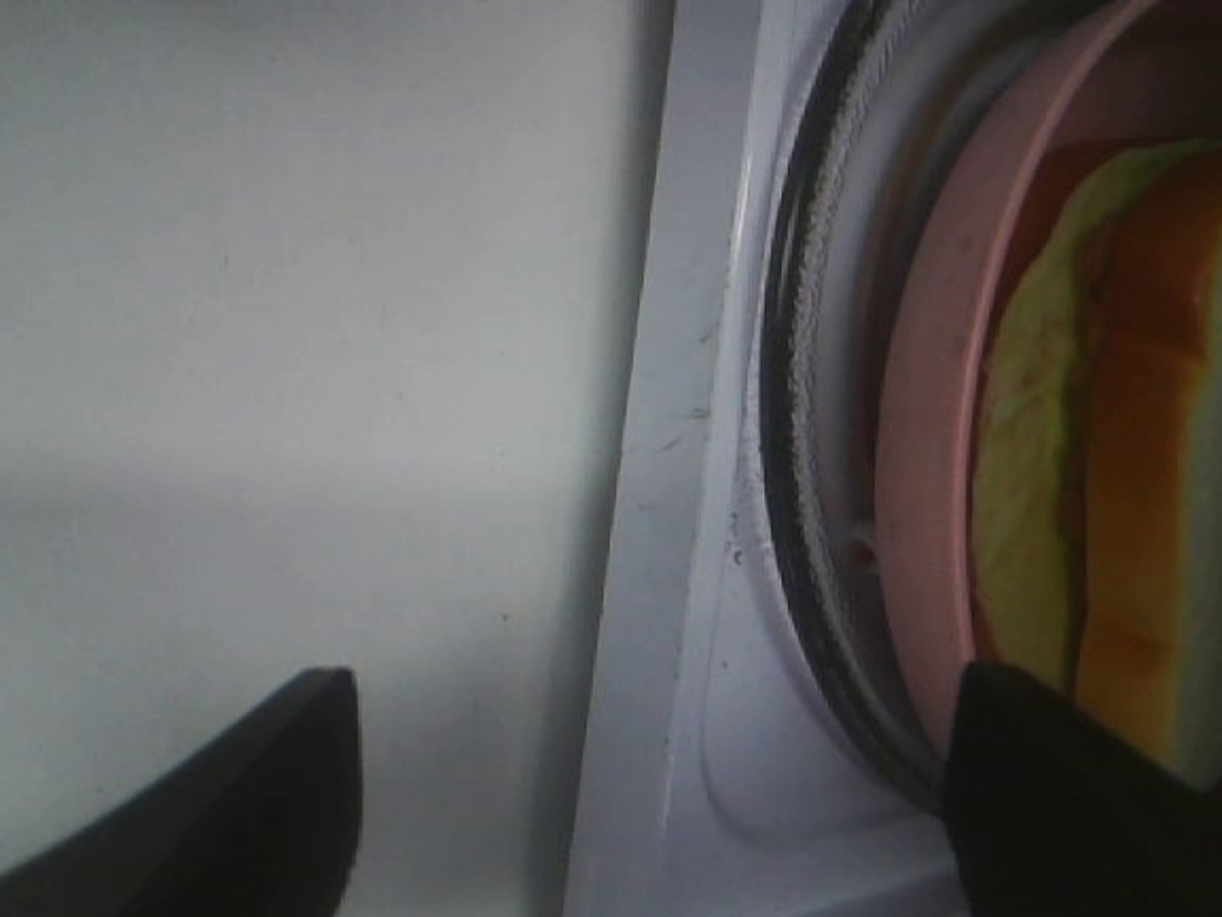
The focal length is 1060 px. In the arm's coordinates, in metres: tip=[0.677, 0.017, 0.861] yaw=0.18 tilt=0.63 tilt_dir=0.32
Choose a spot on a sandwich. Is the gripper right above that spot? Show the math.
Sandwich: pixel (1167, 447)
Going straight down, the gripper lands at: (311, 502)
Error right in the picture ~ 0.133 m
Error up in the picture ~ 0.013 m
Picture right, in the arm's axes = (cos(yaw), sin(yaw)) = (cos(0.18), sin(0.18)) = (0.984, 0.179)
Picture up, in the arm's axes = (-sin(yaw), cos(yaw)) = (-0.179, 0.984)
Move = error right * picture right + error up * picture up = 0.133 * (0.984, 0.179) + 0.013 * (-0.179, 0.984) = (0.129, 0.037) m
Target = tip + move = (0.677, 0.017) + (0.129, 0.037) = (0.806, 0.054) m
Length of the move = sqrt(0.129**2 + 0.037**2) = 0.134 m
Lined up (within 0.02 m)? 0.134 >= 0.02, so no
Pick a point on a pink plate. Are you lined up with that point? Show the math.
Pink plate: pixel (928, 447)
Going straight down, the gripper lands at: (311, 502)
Error right in the picture ~ 0.084 m
Error up in the picture ~ 0.016 m
Picture right, in the arm's axes = (cos(yaw), sin(yaw)) = (cos(0.18), sin(0.18)) = (0.984, 0.179)
Picture up, in the arm's axes = (-sin(yaw), cos(yaw)) = (-0.179, 0.984)
Move = error right * picture right + error up * picture up = 0.084 * (0.984, 0.179) + 0.016 * (-0.179, 0.984) = (0.080, 0.031) m
Target = tip + move = (0.677, 0.017) + (0.080, 0.031) = (0.757, 0.048) m
Length of the move = sqrt(0.080**2 + 0.031**2) = 0.086 m
Lined up (within 0.02 m)? 0.086 >= 0.02, so no
